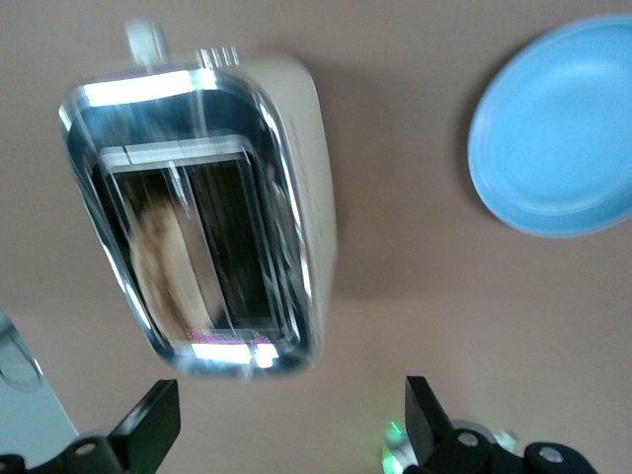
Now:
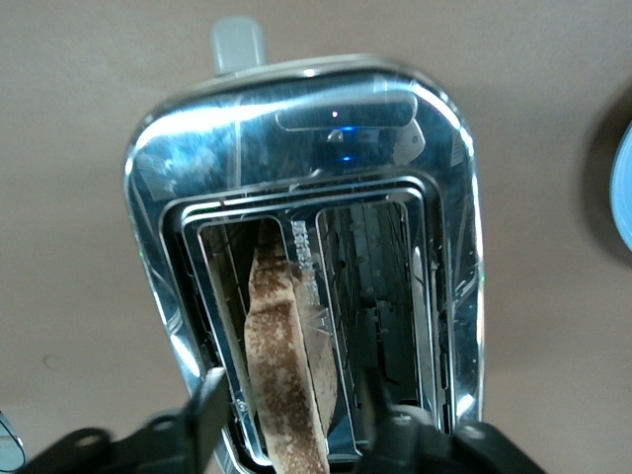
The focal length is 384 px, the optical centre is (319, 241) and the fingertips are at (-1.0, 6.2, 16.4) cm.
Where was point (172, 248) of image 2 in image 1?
[98, 186]
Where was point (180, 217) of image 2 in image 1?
[99, 163]
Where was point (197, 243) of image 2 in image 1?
[112, 183]
